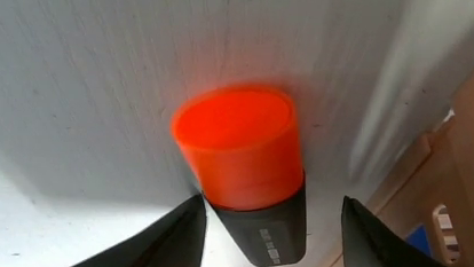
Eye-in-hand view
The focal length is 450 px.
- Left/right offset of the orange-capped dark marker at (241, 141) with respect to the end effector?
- Left by 0.4 centimeters
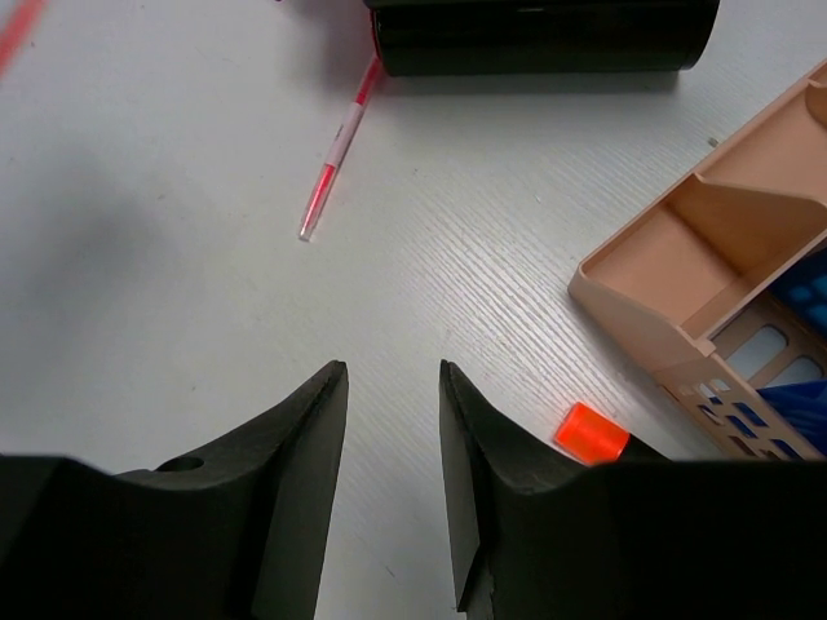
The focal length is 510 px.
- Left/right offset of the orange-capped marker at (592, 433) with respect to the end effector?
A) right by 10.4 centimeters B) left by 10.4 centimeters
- A
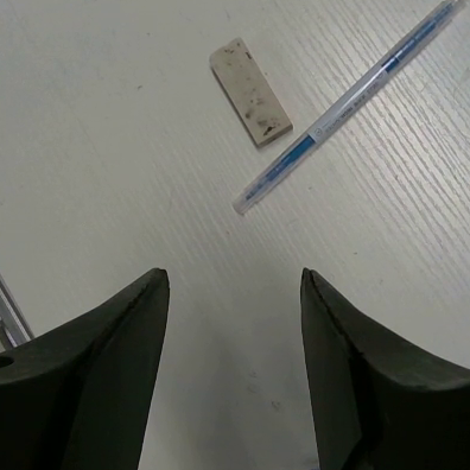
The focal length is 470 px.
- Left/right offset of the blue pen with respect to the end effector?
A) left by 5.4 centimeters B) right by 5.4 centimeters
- B
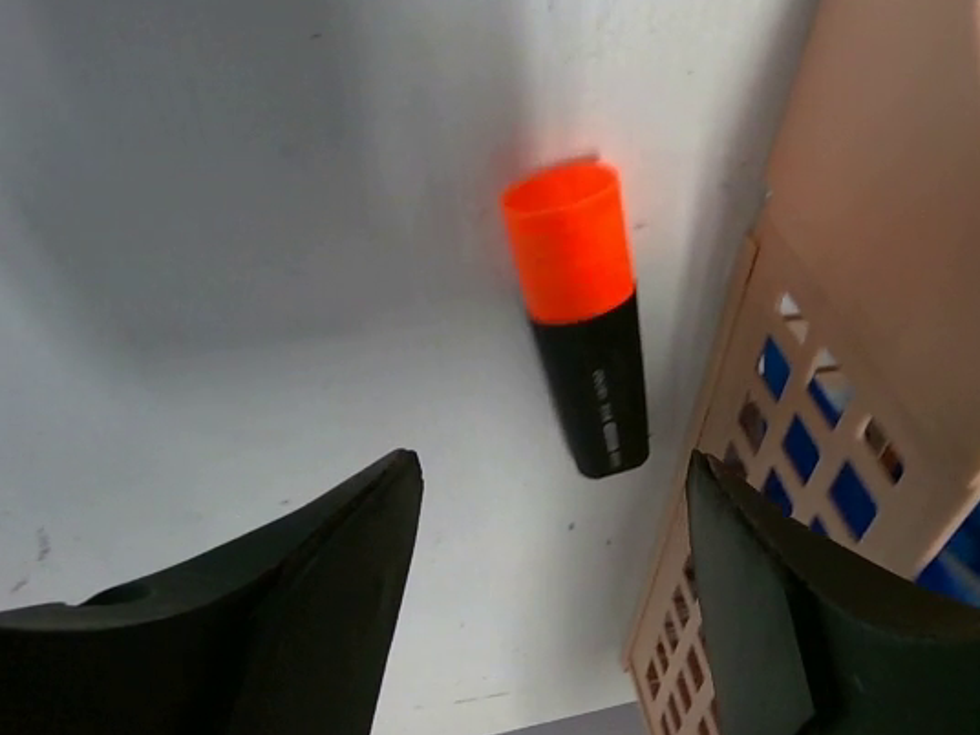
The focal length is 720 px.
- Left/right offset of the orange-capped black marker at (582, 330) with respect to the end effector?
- Right by 0.7 centimeters
